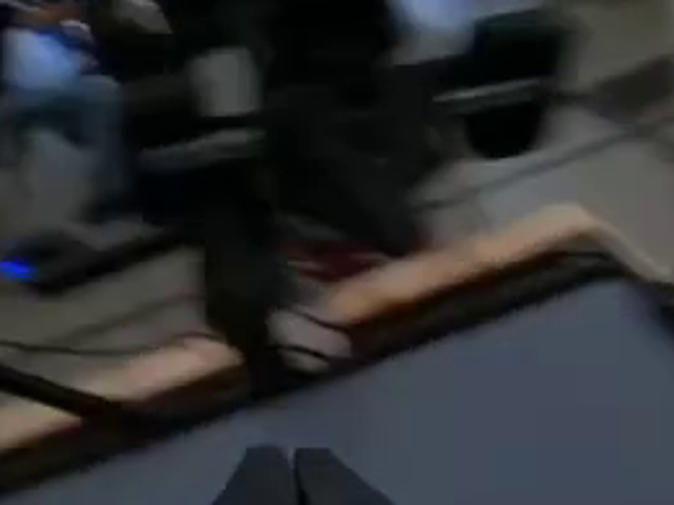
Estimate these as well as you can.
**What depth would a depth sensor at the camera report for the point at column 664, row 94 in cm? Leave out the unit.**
351.5

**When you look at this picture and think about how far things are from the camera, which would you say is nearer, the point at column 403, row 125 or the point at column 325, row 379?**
point at column 403, row 125

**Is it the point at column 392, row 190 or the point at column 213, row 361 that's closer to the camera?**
point at column 392, row 190

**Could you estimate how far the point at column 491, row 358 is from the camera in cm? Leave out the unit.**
86.5

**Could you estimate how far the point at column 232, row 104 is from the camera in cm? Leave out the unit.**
35.6

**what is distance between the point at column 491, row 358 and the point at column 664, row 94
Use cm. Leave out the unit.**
294.6

